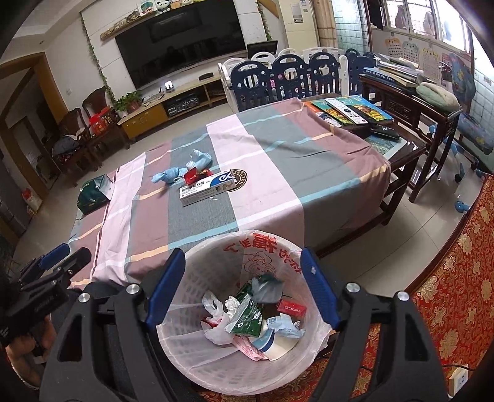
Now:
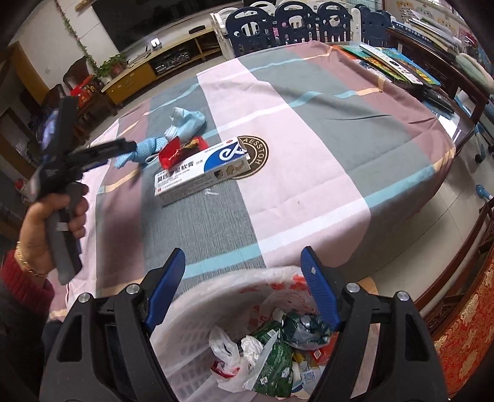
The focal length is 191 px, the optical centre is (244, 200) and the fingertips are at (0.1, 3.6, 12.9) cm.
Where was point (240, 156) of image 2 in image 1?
[230, 178]
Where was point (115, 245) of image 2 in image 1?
[146, 229]
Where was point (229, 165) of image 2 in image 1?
[224, 184]
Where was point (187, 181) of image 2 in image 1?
[200, 191]
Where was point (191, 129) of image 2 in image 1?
[203, 164]
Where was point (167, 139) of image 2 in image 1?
[187, 169]
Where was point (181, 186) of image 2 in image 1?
[196, 194]
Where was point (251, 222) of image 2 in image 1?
[234, 212]
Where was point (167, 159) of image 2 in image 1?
[188, 179]
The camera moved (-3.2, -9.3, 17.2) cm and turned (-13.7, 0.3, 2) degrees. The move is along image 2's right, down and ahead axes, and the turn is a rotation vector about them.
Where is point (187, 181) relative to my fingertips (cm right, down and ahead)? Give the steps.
Same point in image 1: (200, 191)
Lens distortion: small
Without the rotation = (200, 191) rotated by (13.7, -0.3, -2) degrees = (196, 145)
Disparity in y = 145 − 181 = -36 px
Pixels from centre = 145 − 200 = -55 px
Depth = (focal length × move down − pixels from centre × move ahead) / disparity = (191 × (-9.3) − (-55) × 17.2) / (-36) = (-1776.3 − (-946)) / (-36) = -830.3 / (-36) = 23.1 cm
Right of the camera ≈ -7.3 cm
Down from the camera ≈ -2.4 cm
From the fingertips = (right, down, depth) − fingertips = (-7.3, -2.4, 23.1) − (0.1, 3.6, 12.9) = (-7.4, -6.0, 10.2) cm
Would the fingertips close on that exact spot? no
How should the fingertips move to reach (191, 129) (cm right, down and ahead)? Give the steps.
Same point in image 1: (203, 164)
Lens distortion: too large to triangulate
Estimated depth ≈ 29.0 cm
Right of the camera ≈ -8.8 cm
Down from the camera ≈ -11.7 cm
From the fingertips = (right, down, depth) − fingertips = (-8.8, -11.7, 29.0) − (0.1, 3.6, 12.9) = (-8.9, -15.3, 16.1) cm
Would the fingertips close on that exact spot? no
